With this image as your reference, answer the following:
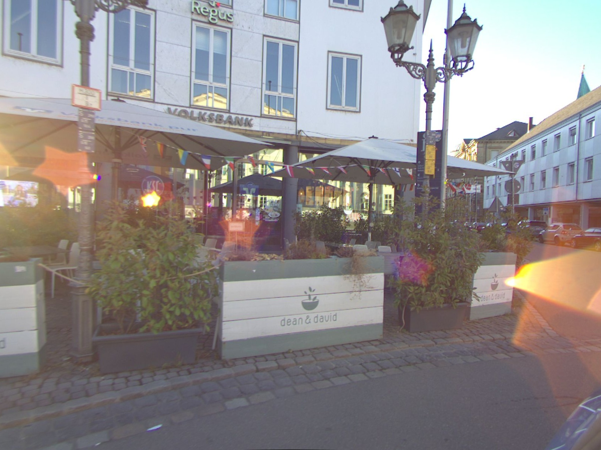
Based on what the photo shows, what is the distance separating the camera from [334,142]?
43.8 feet

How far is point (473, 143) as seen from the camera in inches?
3116

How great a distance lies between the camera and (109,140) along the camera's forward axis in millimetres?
6439

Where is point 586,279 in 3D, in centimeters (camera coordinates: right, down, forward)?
(755, 139, 1005)

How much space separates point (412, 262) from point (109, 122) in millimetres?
4285

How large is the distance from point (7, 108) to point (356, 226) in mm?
8143

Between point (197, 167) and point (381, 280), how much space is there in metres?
5.24

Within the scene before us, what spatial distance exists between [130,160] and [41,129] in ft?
6.61

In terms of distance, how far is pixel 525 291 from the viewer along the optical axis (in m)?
8.16

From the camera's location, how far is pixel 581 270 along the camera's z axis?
1200 centimetres

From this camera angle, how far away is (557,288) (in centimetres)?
856

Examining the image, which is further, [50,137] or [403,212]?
[50,137]

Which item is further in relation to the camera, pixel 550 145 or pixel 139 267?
pixel 550 145

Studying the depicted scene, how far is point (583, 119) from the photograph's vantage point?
35.8 m

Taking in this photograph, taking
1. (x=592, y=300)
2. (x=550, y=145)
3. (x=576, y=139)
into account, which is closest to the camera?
(x=592, y=300)

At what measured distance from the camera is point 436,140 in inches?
239

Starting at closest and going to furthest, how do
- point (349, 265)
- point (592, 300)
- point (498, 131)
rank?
1. point (349, 265)
2. point (592, 300)
3. point (498, 131)

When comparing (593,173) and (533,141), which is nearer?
(593,173)

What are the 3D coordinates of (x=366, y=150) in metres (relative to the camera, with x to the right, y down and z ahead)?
(1.25, -1.38, 7.16)

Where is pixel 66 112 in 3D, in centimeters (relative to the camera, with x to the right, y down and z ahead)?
(-298, -138, 466)

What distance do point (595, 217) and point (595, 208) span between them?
202 centimetres

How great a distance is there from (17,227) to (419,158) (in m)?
7.49

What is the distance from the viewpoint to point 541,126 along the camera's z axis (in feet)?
172
